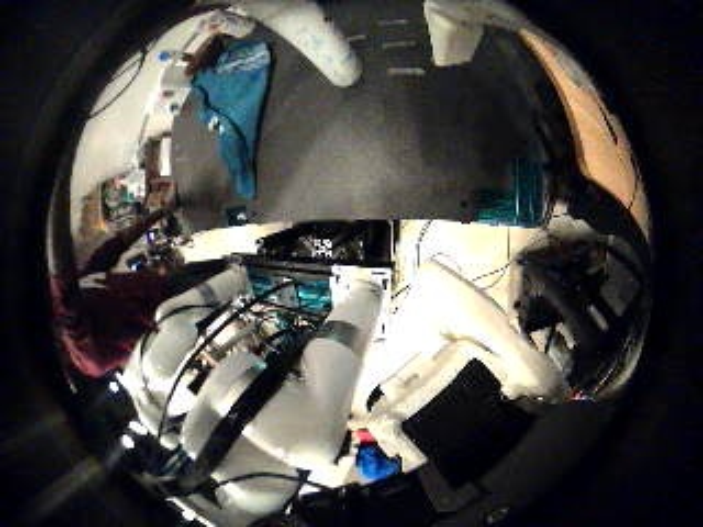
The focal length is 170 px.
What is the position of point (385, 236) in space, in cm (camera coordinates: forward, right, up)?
(71.3, 15.8, 10.5)

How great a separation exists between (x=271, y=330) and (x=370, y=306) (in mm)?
2205

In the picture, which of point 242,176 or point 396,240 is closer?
point 242,176

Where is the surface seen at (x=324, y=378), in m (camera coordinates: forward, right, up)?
(0.160, -0.029, -0.135)

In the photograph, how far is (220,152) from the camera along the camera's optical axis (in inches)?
10.63

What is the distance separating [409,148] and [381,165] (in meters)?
0.044

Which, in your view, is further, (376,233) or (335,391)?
(376,233)

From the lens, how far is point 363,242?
75.7cm

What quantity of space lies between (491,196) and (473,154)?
2.23 inches

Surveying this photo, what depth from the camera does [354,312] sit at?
272mm

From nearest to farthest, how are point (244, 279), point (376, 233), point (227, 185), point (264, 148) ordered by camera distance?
point (264, 148) → point (227, 185) → point (244, 279) → point (376, 233)

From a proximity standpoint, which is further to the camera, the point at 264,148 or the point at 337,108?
the point at 264,148

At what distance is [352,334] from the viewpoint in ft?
0.755

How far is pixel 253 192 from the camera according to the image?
287 mm

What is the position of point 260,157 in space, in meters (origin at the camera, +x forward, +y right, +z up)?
(0.259, -0.171, 0.197)

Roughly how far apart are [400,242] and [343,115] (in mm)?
925

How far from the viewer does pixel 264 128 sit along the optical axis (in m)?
0.235

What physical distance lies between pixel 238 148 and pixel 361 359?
426 mm

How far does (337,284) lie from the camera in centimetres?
37.8

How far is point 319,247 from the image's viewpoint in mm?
439

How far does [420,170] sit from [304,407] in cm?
29.8

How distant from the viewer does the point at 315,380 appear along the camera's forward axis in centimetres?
15.7

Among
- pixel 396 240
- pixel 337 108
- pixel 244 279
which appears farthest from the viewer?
pixel 396 240
